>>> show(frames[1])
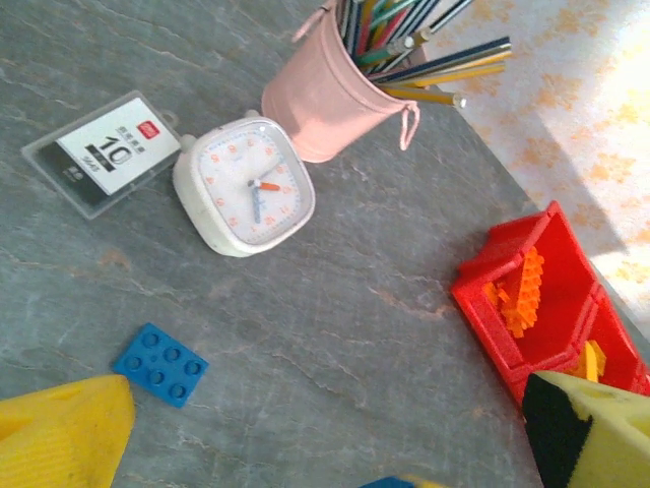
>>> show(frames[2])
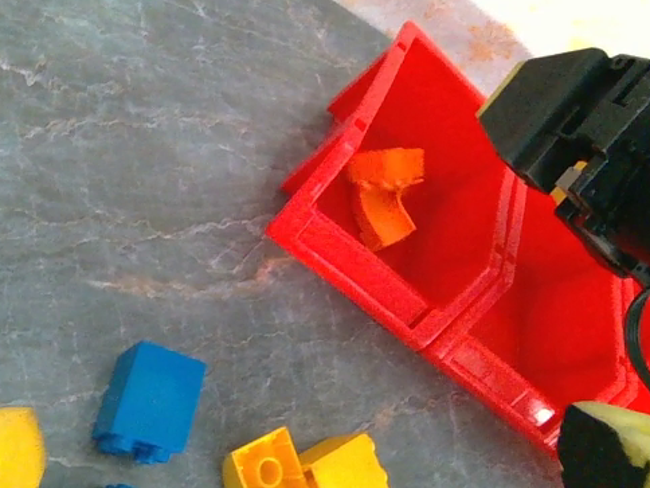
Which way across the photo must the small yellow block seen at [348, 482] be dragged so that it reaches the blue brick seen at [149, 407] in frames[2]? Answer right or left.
Left
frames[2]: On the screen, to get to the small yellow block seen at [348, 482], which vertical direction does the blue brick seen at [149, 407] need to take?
Down
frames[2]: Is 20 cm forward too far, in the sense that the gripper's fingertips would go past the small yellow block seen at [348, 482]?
Yes
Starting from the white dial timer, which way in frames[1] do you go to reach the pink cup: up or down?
Up
